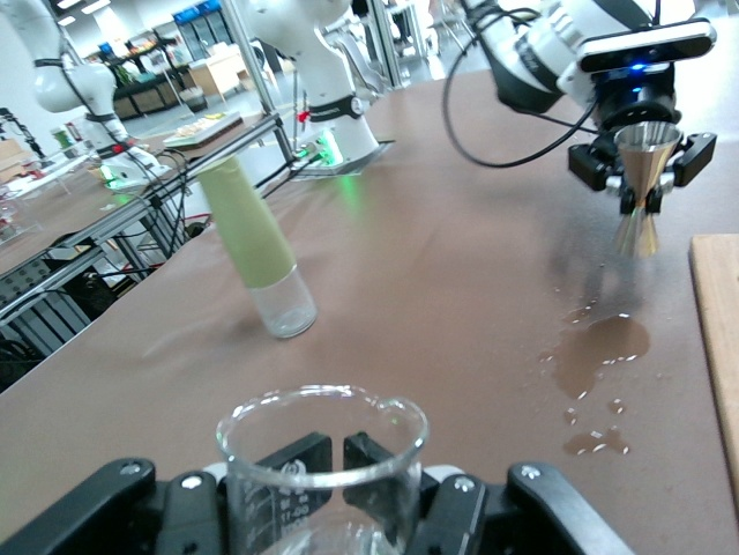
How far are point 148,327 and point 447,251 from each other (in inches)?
19.18

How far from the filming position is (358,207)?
0.86m

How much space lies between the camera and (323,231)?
0.82 m

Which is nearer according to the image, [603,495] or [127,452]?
[603,495]

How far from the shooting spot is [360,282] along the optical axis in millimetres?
646

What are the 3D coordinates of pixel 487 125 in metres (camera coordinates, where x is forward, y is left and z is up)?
(1.032, -0.267, 0.356)

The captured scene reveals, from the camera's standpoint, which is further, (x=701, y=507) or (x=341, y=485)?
(x=701, y=507)

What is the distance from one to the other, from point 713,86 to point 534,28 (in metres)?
0.59

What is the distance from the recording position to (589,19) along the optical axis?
1.464ft

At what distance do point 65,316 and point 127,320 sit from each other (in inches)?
32.44

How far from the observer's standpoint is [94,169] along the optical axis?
184.4cm

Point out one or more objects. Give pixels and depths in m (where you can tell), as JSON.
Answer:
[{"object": "beaker", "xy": [323, 464]}, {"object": "jigger", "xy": [646, 185], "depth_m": 0.402}]

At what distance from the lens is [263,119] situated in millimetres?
1911

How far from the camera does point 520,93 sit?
53.1 cm

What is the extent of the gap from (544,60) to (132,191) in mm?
1464

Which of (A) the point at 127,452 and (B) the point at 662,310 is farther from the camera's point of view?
(A) the point at 127,452

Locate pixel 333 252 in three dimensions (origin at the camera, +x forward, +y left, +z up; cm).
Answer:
(74.2, 6.5, 4.5)

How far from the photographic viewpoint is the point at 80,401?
23.87 inches
